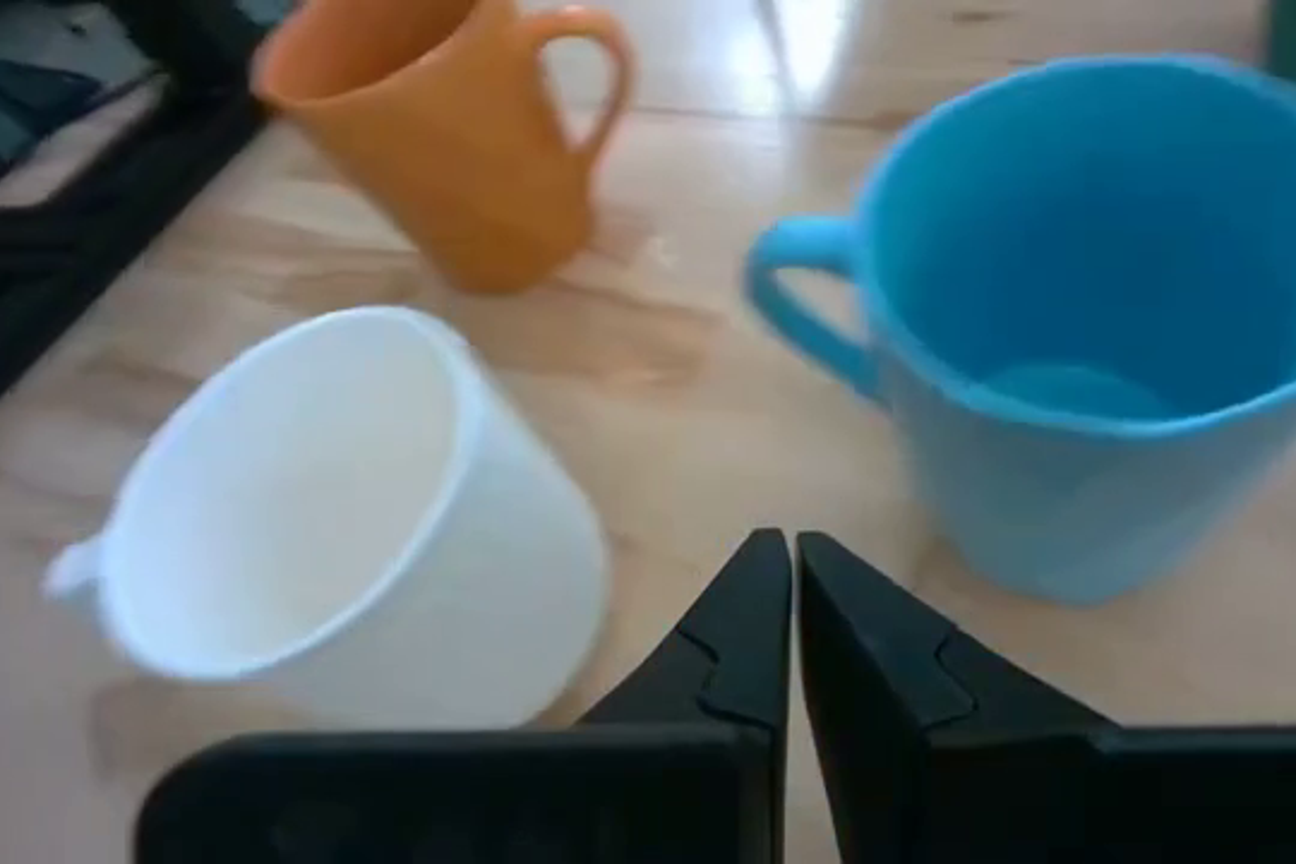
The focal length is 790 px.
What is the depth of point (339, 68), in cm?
27.1
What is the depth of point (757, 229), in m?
0.292
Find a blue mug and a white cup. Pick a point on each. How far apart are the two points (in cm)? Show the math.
Blue mug: pixel (1124, 313), depth ~ 19.4 cm
White cup: pixel (332, 541), depth ~ 21.0 cm
Difference in the image plane ~ 21.4 cm
Depth difference = 21.0 - 19.4 = 1.6 cm
Straight-line distance = sqrt(difference in the image plane**2 + depth difference**2) = sqrt(21.4**2 + 1.6**2) = 21.5 cm
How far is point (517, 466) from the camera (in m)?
0.174
